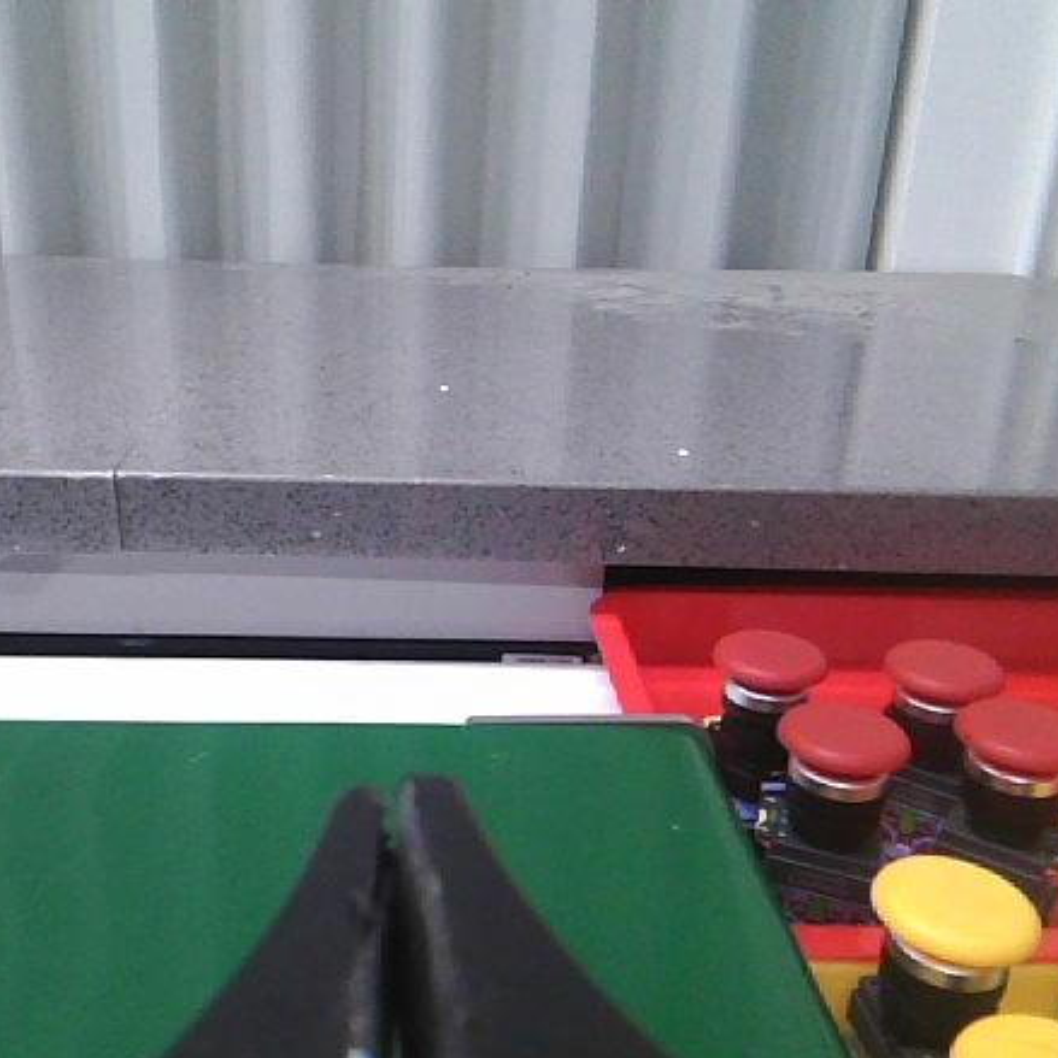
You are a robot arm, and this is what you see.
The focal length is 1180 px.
Verify: width of the red button at column 767, row 661 > 2 centimetres?
Answer: yes
what is distance of the red button at column 767, row 661 to the camera
A rough figure will do. Say it as you would aloud.
Answer: forty-one centimetres
